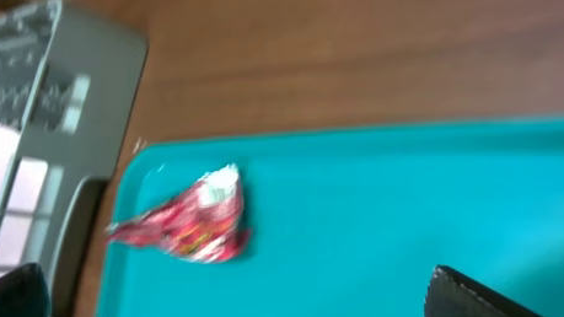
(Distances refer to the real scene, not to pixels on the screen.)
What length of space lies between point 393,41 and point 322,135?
0.262 feet

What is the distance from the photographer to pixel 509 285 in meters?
0.209

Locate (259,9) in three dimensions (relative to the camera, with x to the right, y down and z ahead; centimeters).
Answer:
(-2.0, -13.4, 35.1)

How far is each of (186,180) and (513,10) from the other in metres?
0.265

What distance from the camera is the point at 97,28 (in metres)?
0.392

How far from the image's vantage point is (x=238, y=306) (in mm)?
291

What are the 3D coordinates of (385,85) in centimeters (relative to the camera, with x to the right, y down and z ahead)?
(6.7, -4.9, 27.0)

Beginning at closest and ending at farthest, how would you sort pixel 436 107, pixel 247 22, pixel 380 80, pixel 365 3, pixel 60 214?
pixel 436 107 < pixel 380 80 < pixel 365 3 < pixel 247 22 < pixel 60 214

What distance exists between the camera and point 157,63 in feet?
1.379

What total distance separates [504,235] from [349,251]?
0.083 m

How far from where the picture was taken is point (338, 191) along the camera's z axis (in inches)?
10.59

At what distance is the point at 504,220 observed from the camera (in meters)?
0.216

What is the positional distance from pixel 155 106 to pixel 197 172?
108 millimetres

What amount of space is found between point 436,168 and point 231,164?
0.508ft

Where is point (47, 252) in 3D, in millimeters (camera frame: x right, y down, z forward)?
(-235, 95, 378)

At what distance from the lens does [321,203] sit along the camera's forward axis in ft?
0.897

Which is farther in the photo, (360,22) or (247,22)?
(247,22)

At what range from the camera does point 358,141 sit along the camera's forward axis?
0.856ft

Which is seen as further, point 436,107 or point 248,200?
point 248,200

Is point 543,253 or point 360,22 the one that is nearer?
point 543,253

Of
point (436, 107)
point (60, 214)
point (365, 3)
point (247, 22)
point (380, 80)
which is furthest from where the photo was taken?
point (60, 214)

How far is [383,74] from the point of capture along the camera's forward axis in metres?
0.273

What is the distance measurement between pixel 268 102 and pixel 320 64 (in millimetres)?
51
